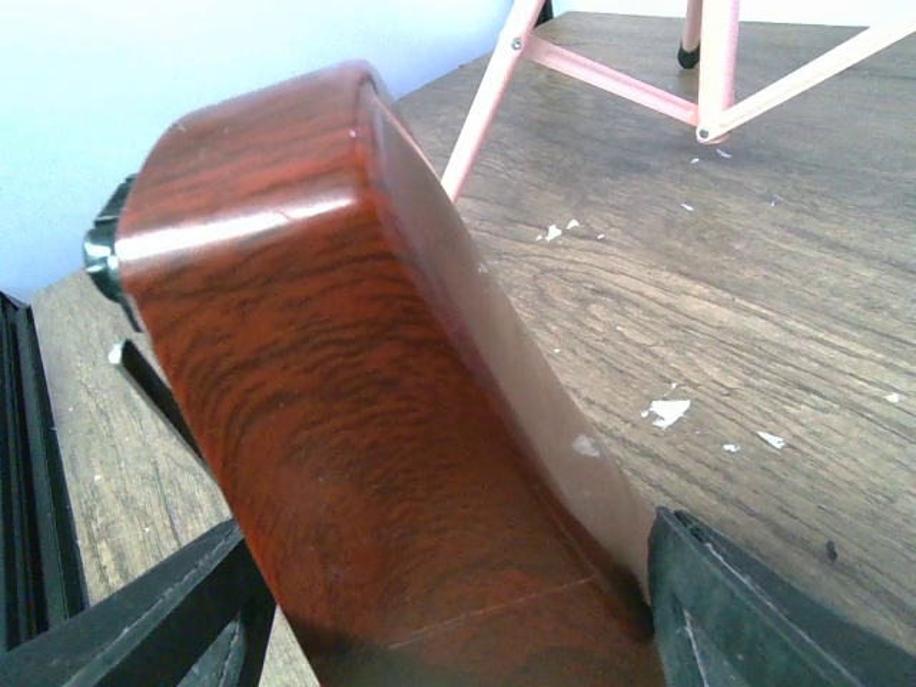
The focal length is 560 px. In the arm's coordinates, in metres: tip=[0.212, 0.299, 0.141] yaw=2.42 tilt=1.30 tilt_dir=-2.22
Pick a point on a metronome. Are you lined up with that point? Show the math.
Metronome: pixel (358, 401)
Where the gripper would land if it went straight down: (464, 545)
Gap right in the image ≈ -0.002 m
Gap up in the image ≈ -0.006 m (as if seen from straight overhead; perspective puts the point's pixel above the landing spot)
Image right, in the arm's axes = (cos(yaw), sin(yaw)) = (cos(2.42), sin(2.42)) = (-0.751, 0.661)
Image up, in the arm's axes = (-sin(yaw), cos(yaw)) = (-0.661, -0.751)
Move = gap right × image right + gap up × image up = -0.002 × (-0.751, 0.661) + (-0.006) × (-0.661, -0.751) = (0.005, 0.003) m
New position = tip + move = (0.212, 0.299) + (0.005, 0.003) = (0.217, 0.302) m
Distance to move = √(0.005² + 0.003²) = 0.006 m
Lined up (within 0.02 m)? 0.006 < 0.02, so yes
